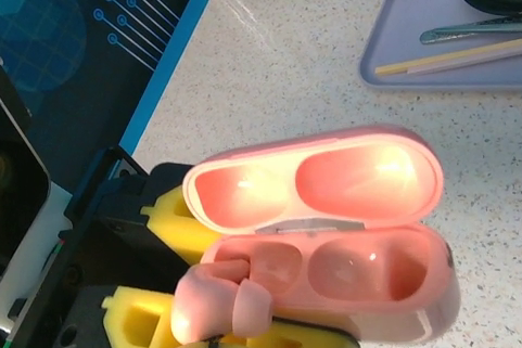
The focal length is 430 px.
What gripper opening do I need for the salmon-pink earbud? 2.2 centimeters.
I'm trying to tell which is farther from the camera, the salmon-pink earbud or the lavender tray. The lavender tray.
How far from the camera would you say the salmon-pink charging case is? 9.5 centimeters.
